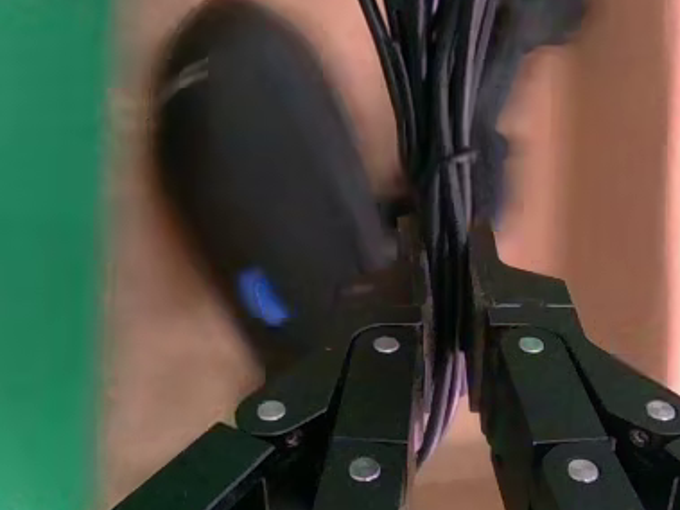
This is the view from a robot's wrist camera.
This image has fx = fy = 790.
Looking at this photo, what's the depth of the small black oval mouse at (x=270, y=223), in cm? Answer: about 22.8 cm
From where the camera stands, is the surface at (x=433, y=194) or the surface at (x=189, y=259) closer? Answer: the surface at (x=433, y=194)
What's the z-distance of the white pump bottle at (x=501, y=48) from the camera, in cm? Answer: I don't see a white pump bottle.
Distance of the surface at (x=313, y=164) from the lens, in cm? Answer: about 23.1 cm
